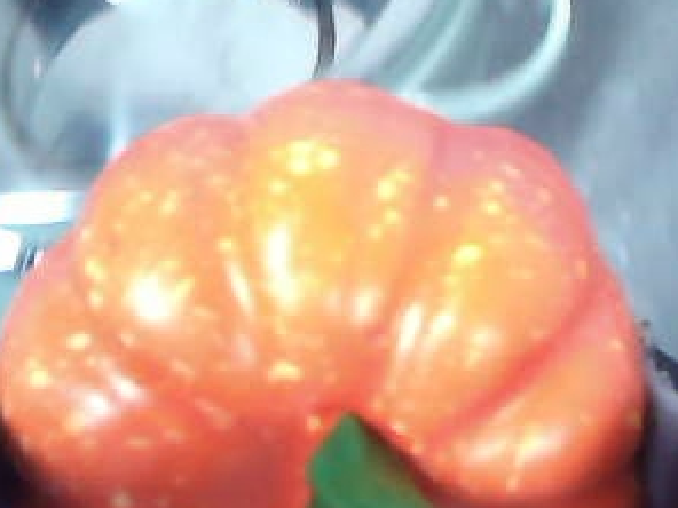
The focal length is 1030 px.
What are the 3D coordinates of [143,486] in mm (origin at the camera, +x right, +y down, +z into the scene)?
(-18, 21, 96)

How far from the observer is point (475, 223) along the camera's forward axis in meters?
0.102

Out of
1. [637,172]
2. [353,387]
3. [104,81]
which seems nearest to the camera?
[353,387]

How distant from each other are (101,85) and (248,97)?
0.219 ft

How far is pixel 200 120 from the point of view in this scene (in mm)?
110

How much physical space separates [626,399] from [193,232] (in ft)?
0.148

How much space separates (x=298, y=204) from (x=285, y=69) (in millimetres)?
337

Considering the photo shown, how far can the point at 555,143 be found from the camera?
0.424m

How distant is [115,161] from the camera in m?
0.109

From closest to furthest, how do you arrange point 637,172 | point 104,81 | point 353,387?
point 353,387 < point 637,172 < point 104,81

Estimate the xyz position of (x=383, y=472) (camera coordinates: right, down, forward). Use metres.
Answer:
(0.004, 0.019, 0.093)

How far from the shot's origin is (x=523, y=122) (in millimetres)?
430

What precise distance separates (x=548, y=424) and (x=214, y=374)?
1.24 inches

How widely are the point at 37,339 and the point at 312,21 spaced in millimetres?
344

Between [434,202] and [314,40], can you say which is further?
[314,40]

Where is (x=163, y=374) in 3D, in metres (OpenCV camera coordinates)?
(-0.016, 0.011, 0.096)

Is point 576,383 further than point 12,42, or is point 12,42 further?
point 12,42

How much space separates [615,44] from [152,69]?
20.1 centimetres

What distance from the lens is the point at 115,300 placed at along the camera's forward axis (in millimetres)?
97

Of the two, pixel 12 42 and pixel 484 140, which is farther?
pixel 12 42

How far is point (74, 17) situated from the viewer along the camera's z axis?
454 millimetres

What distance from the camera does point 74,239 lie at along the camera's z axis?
0.107 m

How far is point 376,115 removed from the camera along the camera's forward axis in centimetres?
10.9
